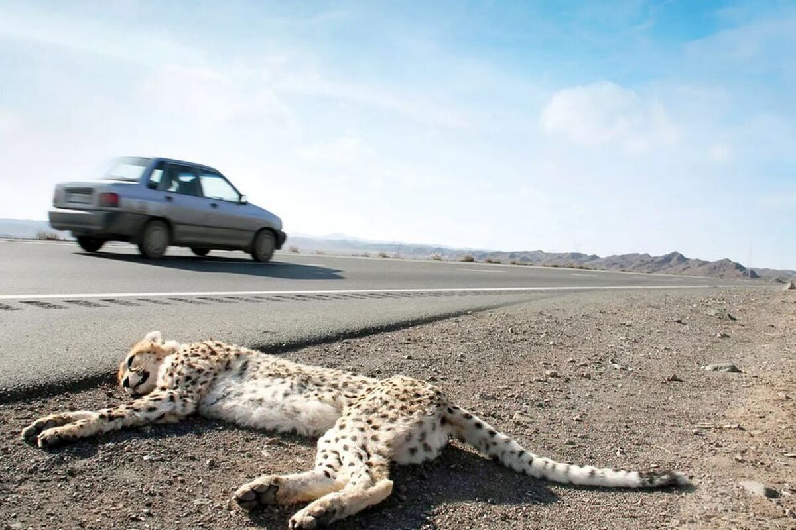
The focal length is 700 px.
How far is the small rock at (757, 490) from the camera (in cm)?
396.1
